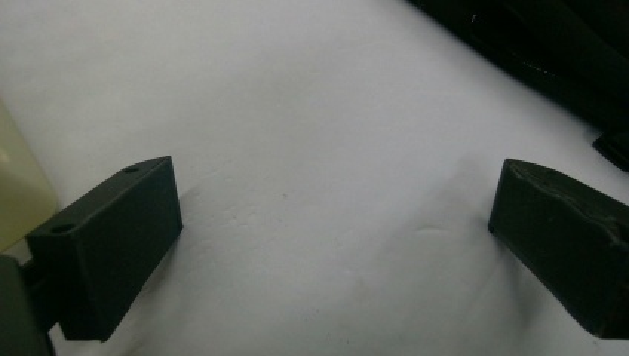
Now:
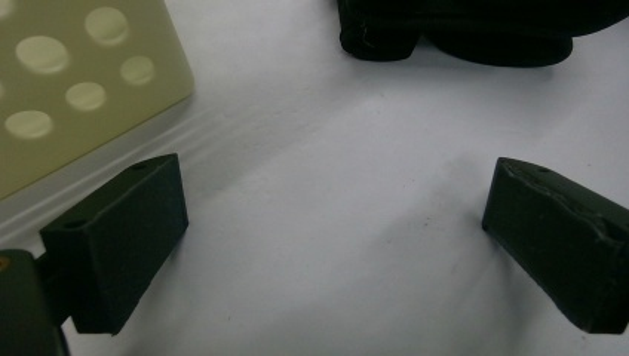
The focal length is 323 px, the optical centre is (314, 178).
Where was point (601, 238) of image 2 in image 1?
on the gripper
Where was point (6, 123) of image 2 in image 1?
out of view
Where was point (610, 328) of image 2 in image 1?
on the gripper
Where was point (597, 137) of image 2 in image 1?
hidden
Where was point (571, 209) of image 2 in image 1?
on the gripper
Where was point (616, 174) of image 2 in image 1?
hidden
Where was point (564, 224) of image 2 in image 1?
on the gripper
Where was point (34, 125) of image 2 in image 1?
out of view
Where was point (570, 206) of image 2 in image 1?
on the gripper
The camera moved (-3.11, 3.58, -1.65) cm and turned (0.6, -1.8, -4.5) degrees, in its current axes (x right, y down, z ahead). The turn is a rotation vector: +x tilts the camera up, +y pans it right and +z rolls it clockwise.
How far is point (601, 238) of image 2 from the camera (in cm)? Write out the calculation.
Same point in image 1: it moves with the camera, so can't triangulate
Depth by eye ≈ 5.4 cm
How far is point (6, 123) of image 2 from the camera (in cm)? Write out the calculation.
Same point in image 1: out of view, so can't triangulate
Depth by eye ≈ 8.1 cm
